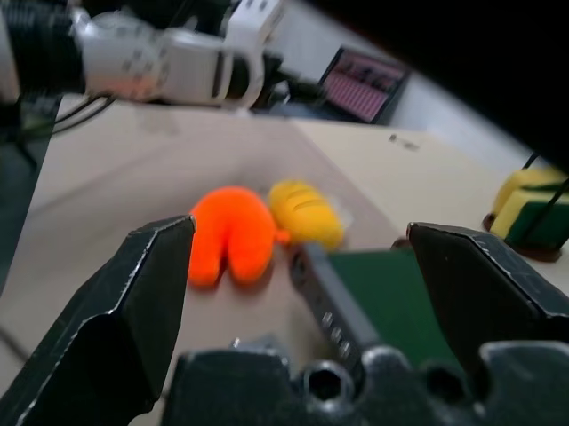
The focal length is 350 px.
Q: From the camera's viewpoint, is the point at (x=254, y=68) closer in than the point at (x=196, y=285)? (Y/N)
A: N
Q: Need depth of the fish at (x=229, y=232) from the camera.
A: I'd say 0.306 m.
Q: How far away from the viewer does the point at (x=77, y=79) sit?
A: That's 0.249 m.
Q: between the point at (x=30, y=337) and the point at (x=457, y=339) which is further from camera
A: The point at (x=30, y=337) is the more distant one.
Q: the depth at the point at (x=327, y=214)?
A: About 0.349 m.
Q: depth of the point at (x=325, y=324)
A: Around 0.217 m.
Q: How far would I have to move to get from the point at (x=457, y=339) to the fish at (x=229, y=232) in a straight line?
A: Best guess: 0.242 m.
